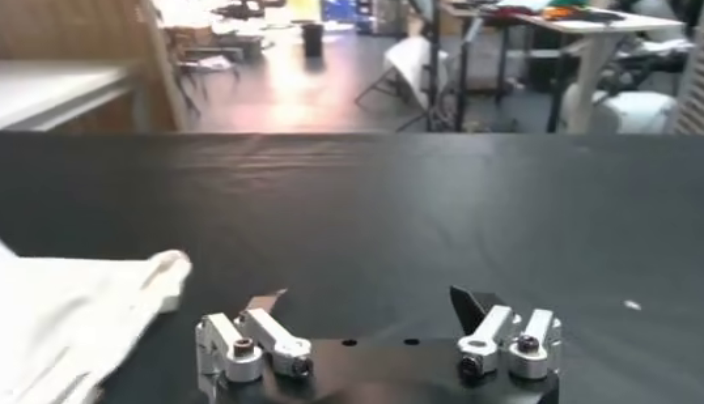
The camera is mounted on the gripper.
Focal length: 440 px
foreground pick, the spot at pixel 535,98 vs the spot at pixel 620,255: The spot at pixel 620,255
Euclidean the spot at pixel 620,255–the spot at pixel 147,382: 0.357 m
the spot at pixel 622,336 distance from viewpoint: 0.276 m
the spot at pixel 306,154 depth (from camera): 0.549 m
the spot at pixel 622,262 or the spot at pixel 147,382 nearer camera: The spot at pixel 147,382
